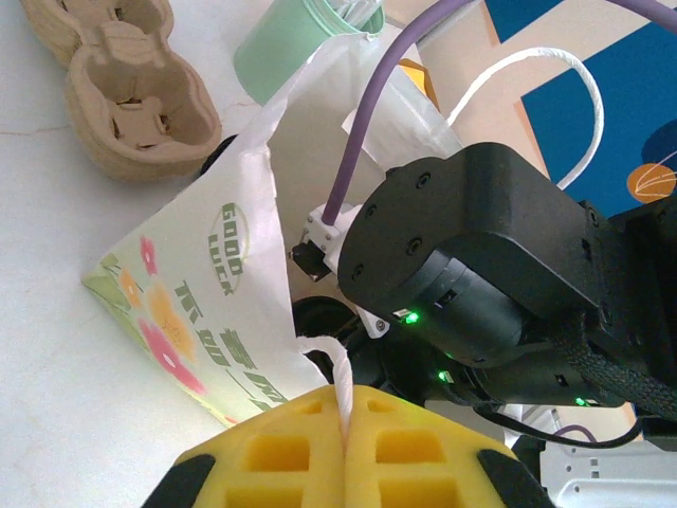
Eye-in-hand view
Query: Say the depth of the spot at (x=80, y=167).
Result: about 358 millimetres
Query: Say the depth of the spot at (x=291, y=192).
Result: about 272 millimetres
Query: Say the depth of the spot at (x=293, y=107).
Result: about 216 millimetres
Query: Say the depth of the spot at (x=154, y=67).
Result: about 352 millimetres
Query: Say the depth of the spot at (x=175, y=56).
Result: about 359 millimetres
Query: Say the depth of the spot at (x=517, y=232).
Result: about 112 millimetres
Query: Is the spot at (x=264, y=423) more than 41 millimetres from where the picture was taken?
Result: yes
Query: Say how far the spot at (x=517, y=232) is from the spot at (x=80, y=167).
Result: about 373 millimetres
